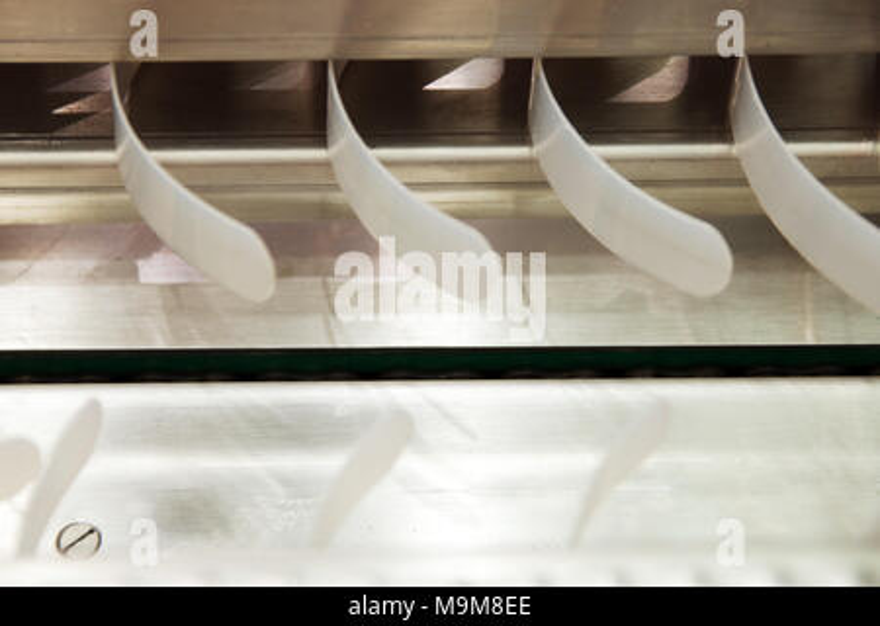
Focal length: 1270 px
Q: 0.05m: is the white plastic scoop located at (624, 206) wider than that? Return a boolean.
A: false
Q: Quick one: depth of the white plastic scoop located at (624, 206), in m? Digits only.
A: 0.441
